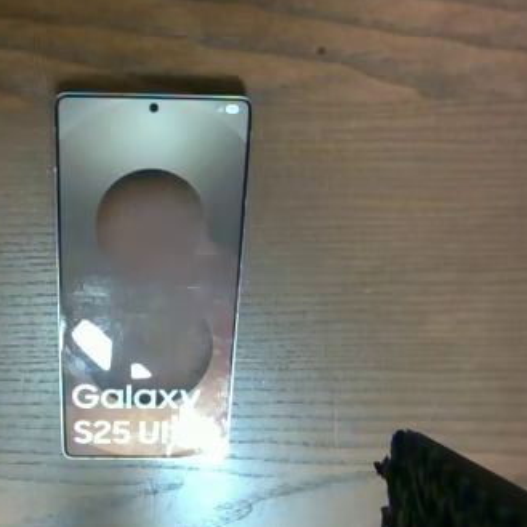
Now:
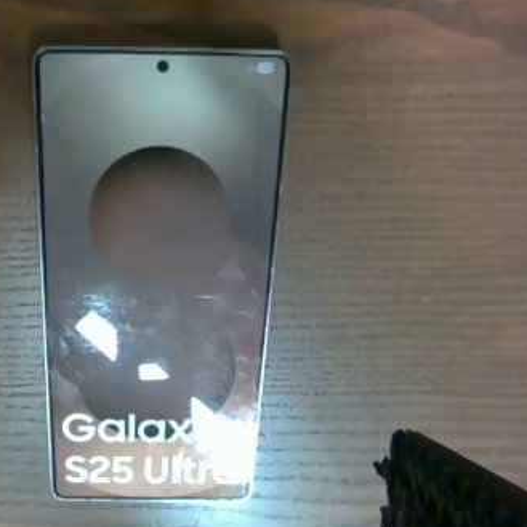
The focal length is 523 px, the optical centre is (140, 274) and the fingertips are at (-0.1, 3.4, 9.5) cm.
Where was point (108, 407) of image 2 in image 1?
[109, 379]
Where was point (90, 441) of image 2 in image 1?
[94, 407]
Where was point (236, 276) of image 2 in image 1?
[213, 271]
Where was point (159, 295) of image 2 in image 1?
[151, 287]
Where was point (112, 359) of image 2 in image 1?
[113, 340]
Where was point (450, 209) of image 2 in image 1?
[383, 218]
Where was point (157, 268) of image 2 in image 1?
[149, 265]
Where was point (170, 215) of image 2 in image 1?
[160, 223]
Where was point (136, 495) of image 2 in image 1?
[133, 454]
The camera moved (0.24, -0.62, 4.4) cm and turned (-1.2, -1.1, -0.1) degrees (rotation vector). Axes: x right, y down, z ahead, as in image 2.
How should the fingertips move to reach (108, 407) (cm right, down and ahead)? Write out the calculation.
Same point in image 1: (109, 379)
Lens distortion: small
Without the rotation = (109, 379) rotated by (1.2, 1.1, 0.1) degrees = (119, 368)
Shift in y = 368 - 407 = -39 px
Pixels from centre = 368 - 274 = 94 px
Depth = (focal length * move down - pixels from centre * move ahead) / shift = (523 * (-0.62) - 94 * 4.4) / (-39) = (-324.26 - 413.6) / (-39) = -737.86 / (-39) = 18.9 cm
Right of the camera = (x - centre x) * depth / focal length = (108 - 140) * 18.9 / 523 = -1.2 cm
Down from the camera = (y - centre y) * depth / focal length = (407 - 274) * 18.9 / 523 = 4.8 cm
From the fingertips = (right, down, depth) - fingertips = (-1.2, 4.8, 18.9) - (-0.1, 3.4, 9.5) = (-1.1, 1.4, 9.4) cm
Between the fingers? no
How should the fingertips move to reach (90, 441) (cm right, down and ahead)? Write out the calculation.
Same point in image 1: (94, 407)
Lens distortion: small
Without the rotation = (94, 407) rotated by (1.2, 1.1, 0.1) degrees = (104, 395)
Shift in y = 395 - 441 = -46 px
Pixels from centre = 395 - 274 = 121 px
Depth = (focal length * move down - pixels from centre * move ahead) / shift = (523 * (-0.62) - 121 * 4.4) / (-46) = (-324.26 - 532.4) / (-46) = -856.66 / (-46) = 18.6 cm
Right of the camera = (x - centre x) * depth / focal length = (90 - 140) * 18.6 / 523 = -1.8 cm
Down from the camera = (y - centre y) * depth / focal length = (441 - 274) * 18.6 / 523 = 5.9 cm
From the fingertips = (right, down, depth) - fingertips = (-1.8, 5.9, 18.6) - (-0.1, 3.4, 9.5) = (-1.7, 2.5, 9.1) cm
Between the fingers? no
